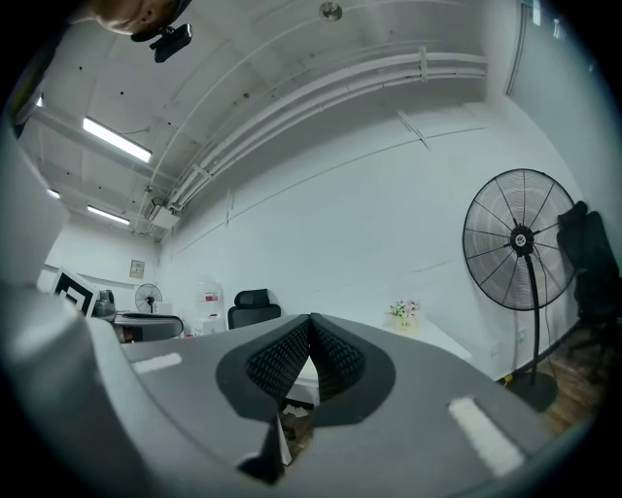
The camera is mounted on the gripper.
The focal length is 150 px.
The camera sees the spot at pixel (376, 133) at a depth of 122.4 centimeters.
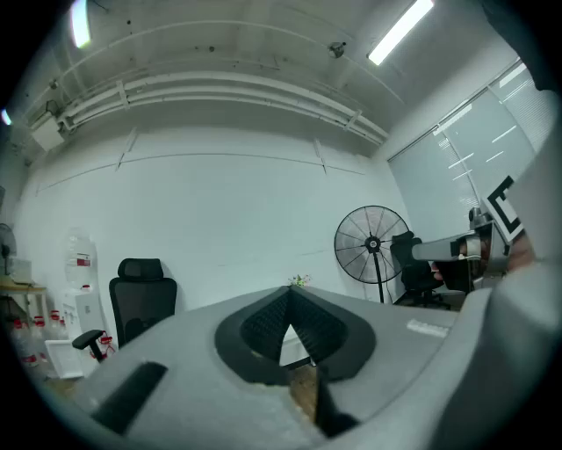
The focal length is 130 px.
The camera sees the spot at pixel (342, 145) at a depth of 195.7 centimeters.
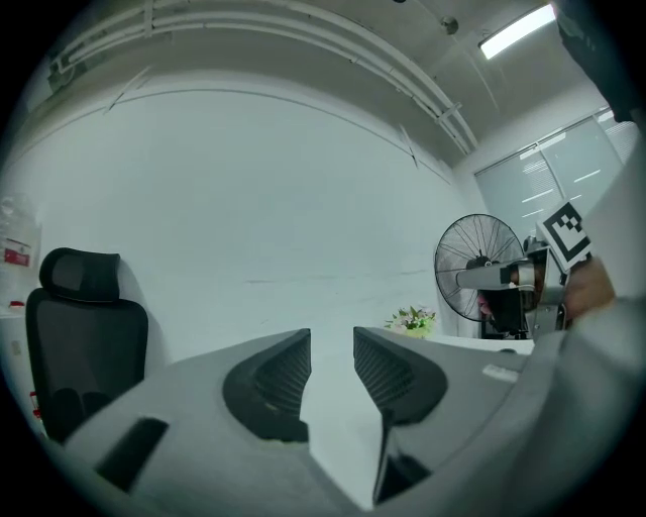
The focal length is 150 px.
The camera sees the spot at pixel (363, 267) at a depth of 65.3 centimeters.
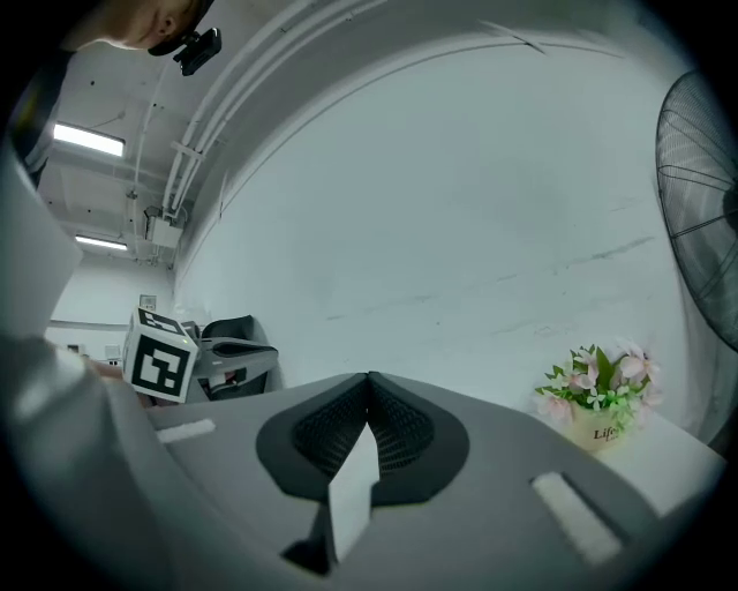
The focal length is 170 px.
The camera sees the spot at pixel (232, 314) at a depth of 87.1 centimeters.
